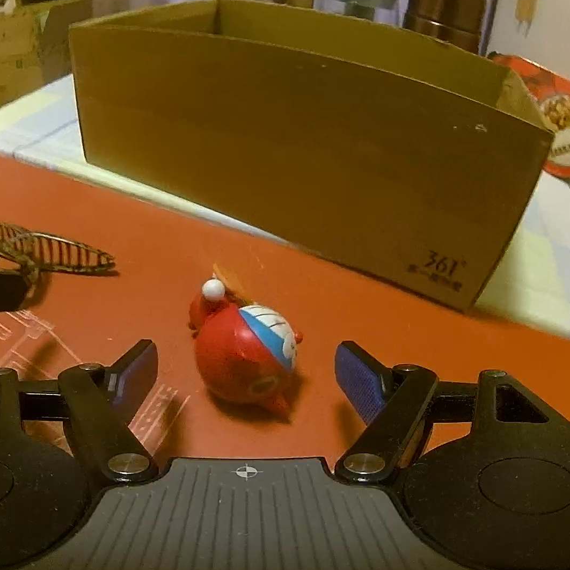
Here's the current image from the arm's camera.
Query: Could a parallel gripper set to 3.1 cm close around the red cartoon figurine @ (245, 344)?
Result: Nope.
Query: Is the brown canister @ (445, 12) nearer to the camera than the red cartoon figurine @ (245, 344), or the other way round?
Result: The red cartoon figurine is closer to the camera.
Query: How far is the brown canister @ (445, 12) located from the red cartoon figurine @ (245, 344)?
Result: I get 480 mm.
